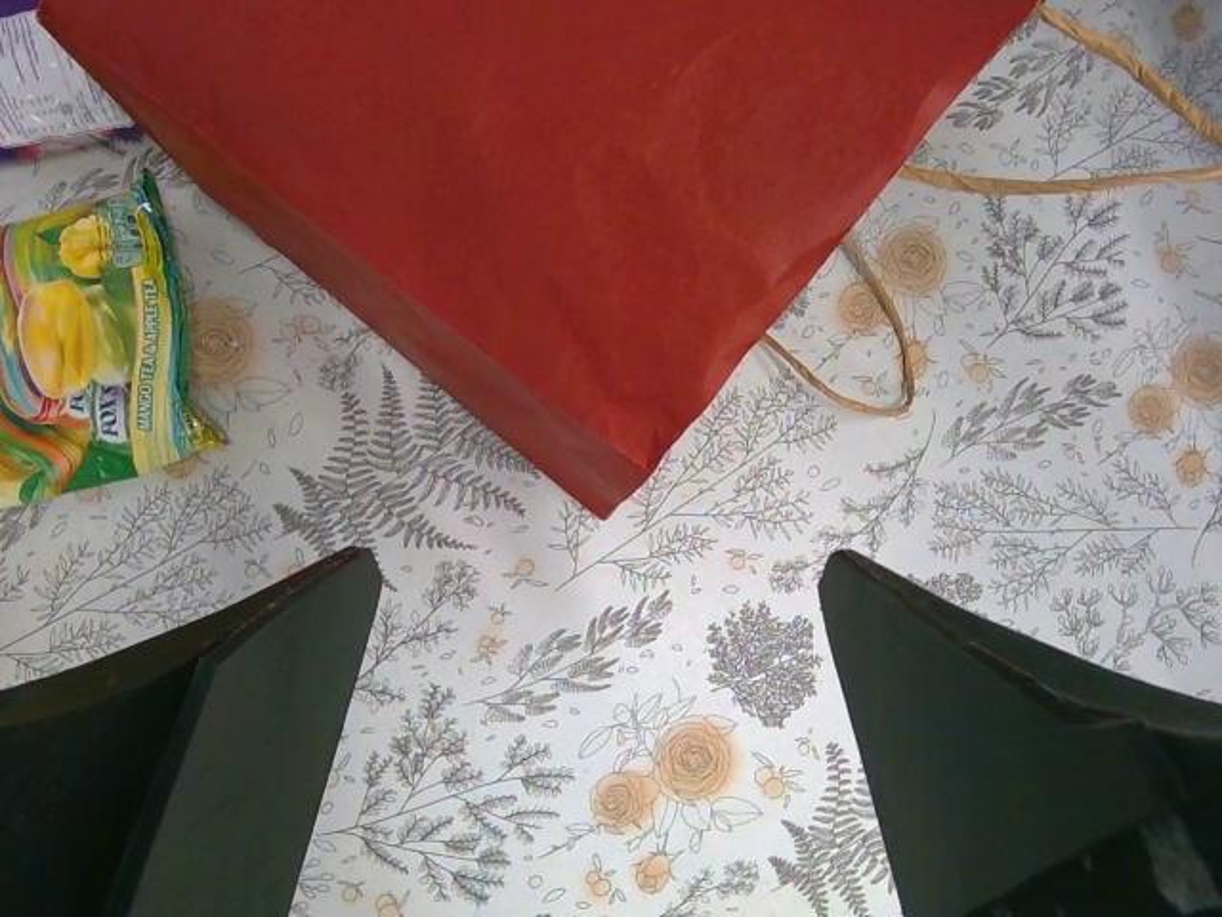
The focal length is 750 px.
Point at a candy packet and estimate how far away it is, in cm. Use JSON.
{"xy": [96, 319], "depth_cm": 32.5}
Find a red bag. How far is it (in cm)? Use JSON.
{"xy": [569, 199], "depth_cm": 22.5}
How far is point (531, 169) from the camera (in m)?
0.23
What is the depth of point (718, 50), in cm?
21.7
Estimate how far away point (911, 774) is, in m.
0.11
